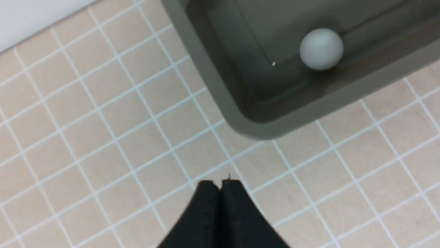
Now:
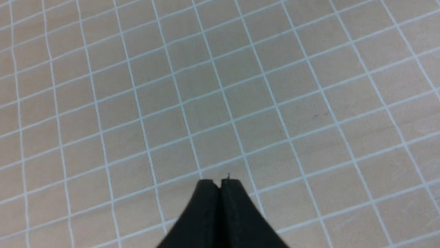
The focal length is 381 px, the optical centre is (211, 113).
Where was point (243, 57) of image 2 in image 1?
hidden
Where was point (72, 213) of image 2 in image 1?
out of view
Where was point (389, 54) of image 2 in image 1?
[353, 218]
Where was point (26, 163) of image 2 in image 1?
out of view
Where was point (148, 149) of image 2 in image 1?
out of view
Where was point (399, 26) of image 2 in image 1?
[359, 183]
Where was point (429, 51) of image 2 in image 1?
[391, 212]
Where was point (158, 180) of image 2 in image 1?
out of view
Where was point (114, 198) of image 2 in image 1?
out of view
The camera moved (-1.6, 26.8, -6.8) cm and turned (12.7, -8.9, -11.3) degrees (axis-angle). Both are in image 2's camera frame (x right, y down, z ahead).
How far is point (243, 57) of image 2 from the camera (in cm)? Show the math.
In image 1: hidden, so can't triangulate
Estimated depth ≈ 41.6 cm
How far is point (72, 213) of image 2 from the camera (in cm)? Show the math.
In image 1: out of view, so can't triangulate
Estimated depth ≈ 39.7 cm
